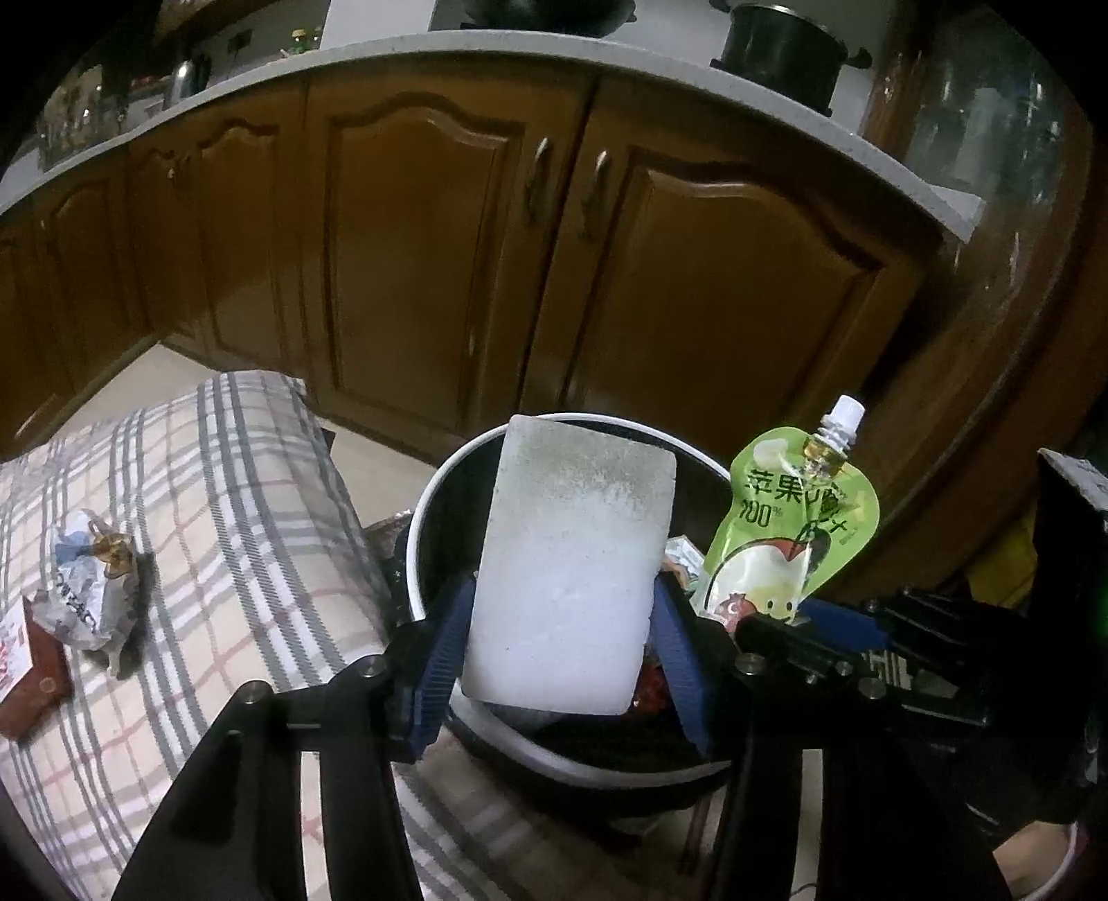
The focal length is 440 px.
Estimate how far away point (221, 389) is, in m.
0.228
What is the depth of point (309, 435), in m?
0.253
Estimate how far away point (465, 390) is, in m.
0.615
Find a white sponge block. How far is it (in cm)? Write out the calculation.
Pixel: (582, 502)
Endpoints: (482, 554), (652, 585)
Size in the image = sqrt((652 - 482)**2 + (585 - 554)**2) = 173 px
Actual size ~ 4.9 cm
Depth = focal length * actual size / size in the image = 440 * 4.9 / 173 = 12.5 cm
